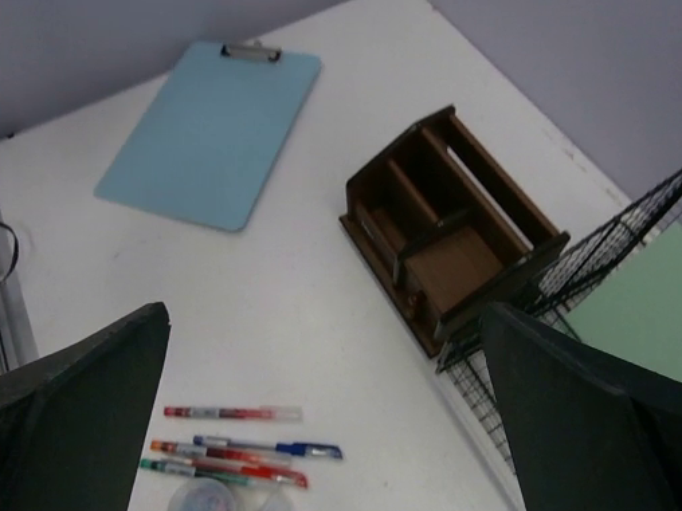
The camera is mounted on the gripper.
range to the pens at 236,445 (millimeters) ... 523
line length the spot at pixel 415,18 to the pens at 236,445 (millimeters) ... 667
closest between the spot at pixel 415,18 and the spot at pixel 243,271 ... spot at pixel 243,271
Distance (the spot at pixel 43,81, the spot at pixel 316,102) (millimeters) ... 393
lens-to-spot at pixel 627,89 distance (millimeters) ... 581
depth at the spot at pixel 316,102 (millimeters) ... 736
